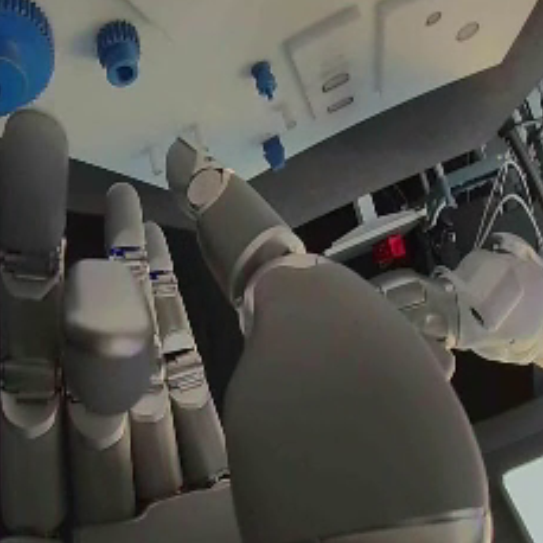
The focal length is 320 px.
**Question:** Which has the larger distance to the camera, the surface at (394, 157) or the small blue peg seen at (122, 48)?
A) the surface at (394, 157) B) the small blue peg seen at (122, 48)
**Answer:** A)

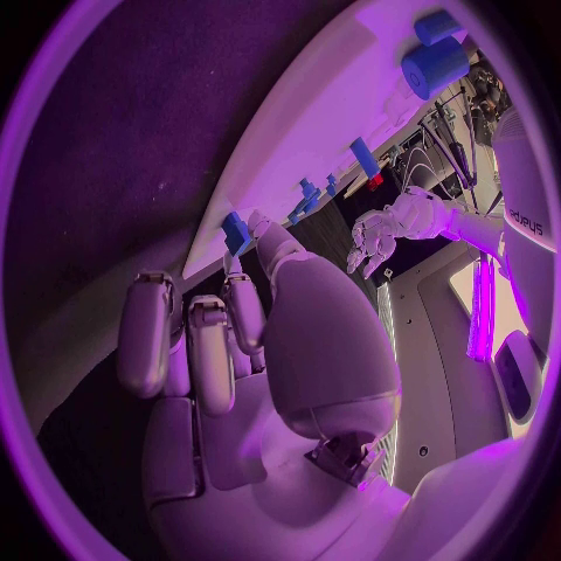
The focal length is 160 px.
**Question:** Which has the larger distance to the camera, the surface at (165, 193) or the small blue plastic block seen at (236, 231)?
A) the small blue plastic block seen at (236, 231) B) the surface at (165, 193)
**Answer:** A)

